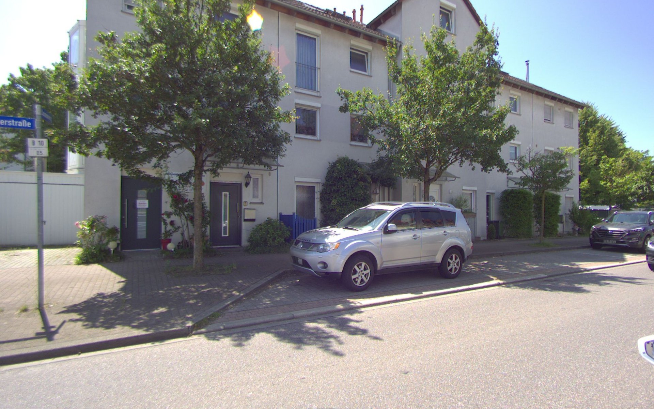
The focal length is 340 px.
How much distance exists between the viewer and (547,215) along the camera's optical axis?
18416 mm

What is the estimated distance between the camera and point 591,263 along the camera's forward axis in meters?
9.92

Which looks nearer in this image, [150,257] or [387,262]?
[387,262]

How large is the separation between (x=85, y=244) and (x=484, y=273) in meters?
9.73

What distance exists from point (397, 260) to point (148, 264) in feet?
18.5

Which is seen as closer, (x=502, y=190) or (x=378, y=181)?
(x=378, y=181)

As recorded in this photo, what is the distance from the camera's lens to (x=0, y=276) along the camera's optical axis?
628 centimetres

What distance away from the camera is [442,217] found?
307 inches

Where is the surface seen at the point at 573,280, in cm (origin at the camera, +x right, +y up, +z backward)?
(557, -161, -766)

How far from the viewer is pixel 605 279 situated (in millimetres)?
7713

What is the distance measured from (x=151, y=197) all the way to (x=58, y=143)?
187 inches

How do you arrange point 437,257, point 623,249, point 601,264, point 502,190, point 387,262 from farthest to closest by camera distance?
point 502,190 > point 623,249 > point 601,264 > point 437,257 > point 387,262

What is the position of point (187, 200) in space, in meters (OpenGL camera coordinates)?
(-3.91, 0.16, -9.23)

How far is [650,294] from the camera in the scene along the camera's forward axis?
245 inches

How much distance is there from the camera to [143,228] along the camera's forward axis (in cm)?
995

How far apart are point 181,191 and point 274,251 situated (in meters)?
3.34

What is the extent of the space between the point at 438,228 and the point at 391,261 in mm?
1520

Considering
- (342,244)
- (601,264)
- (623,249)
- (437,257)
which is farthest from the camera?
(623,249)

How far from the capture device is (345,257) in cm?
626

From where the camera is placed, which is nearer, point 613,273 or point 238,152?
point 238,152

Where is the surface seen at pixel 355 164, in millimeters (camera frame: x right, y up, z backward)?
(940, 1473, -12130)

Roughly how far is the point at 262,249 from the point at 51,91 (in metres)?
6.20

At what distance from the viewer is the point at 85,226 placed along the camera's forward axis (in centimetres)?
822
